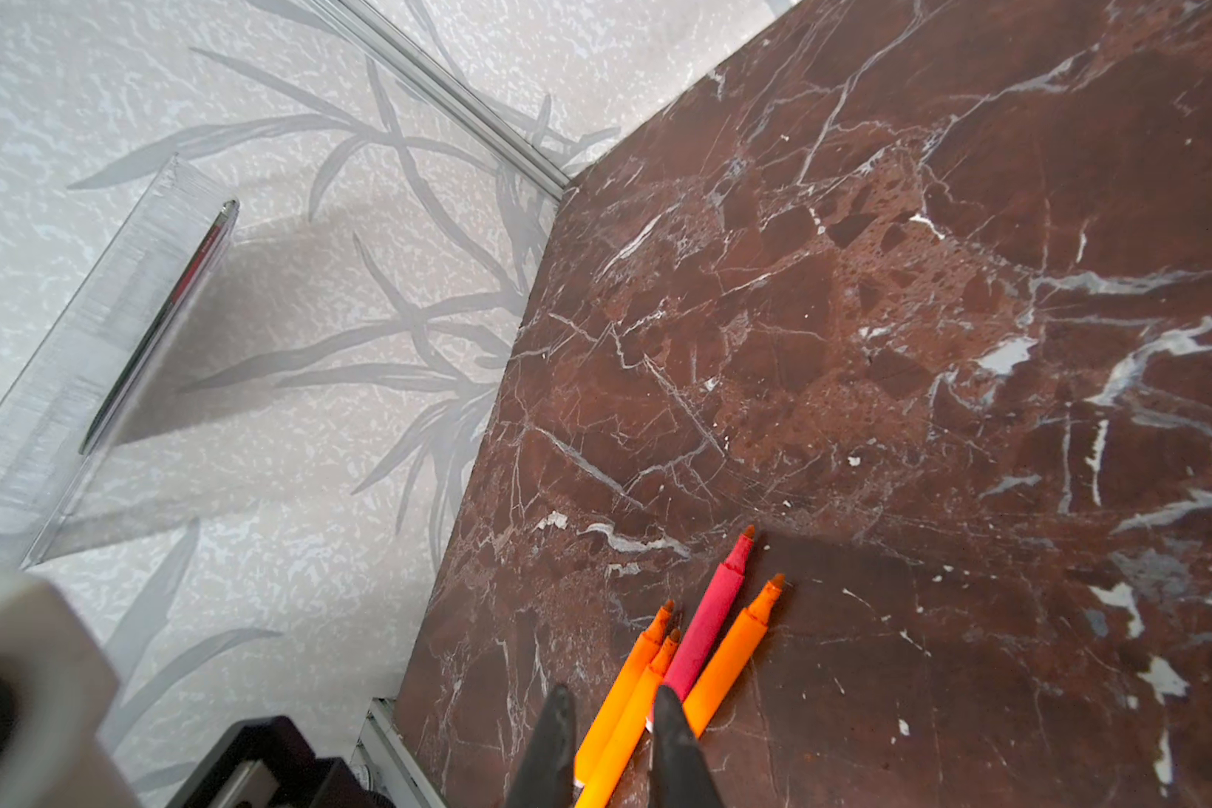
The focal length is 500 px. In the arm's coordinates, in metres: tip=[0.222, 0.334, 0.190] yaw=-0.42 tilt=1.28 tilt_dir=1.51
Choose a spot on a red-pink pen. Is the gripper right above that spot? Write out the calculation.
Red-pink pen: pixel (724, 587)
Spot straight below the gripper: (961, 761)
Gap right in the image ≈ -0.085 m
Gap up in the image ≈ 0.082 m
Image right, in the arm's axes = (cos(yaw), sin(yaw)) = (cos(-0.42), sin(-0.42)) = (0.913, -0.408)
Image up, in the arm's axes = (-sin(yaw), cos(yaw)) = (0.408, 0.913)
Move = gap right × image right + gap up × image up = -0.085 × (0.913, -0.408) + 0.082 × (0.408, 0.913) = (-0.044, 0.110) m
New position = tip + move = (0.222, 0.334) + (-0.044, 0.110) = (0.178, 0.444) m
Distance to move = √((-0.044)² + 0.110²) = 0.118 m
Lined up (within 0.02 m)? 0.118 ≥ 0.02, so no
